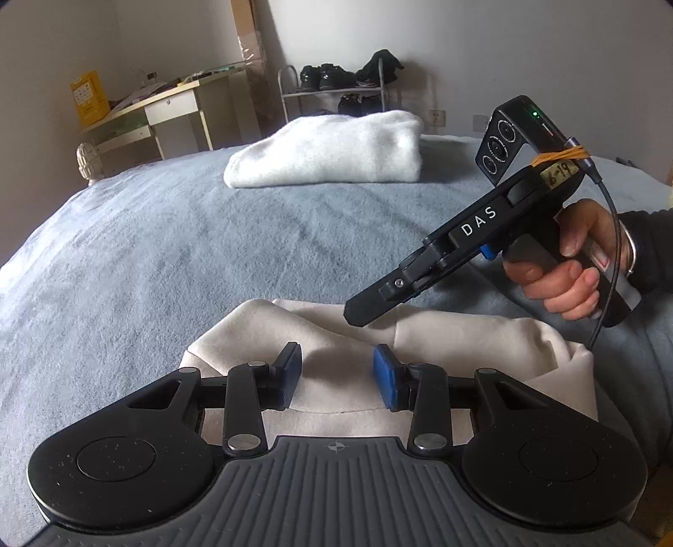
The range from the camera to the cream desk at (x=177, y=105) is 1.02 meters.
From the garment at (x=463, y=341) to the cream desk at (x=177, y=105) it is 1.33 meters.
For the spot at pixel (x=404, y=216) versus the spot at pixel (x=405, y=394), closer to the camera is the spot at pixel (x=405, y=394).
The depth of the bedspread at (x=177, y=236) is 0.38 meters.
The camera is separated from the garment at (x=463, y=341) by 0.17 meters.
